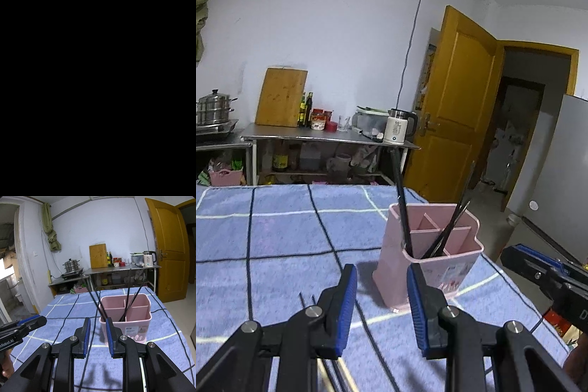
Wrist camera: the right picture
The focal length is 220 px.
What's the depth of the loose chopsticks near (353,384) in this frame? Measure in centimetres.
about 18.0 cm

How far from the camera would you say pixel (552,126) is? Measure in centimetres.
about 215.9 cm

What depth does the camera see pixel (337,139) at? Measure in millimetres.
about 1233 mm

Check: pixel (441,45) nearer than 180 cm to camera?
yes

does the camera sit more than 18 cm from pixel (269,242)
yes

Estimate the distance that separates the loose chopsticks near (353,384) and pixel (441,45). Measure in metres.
about 1.820 m

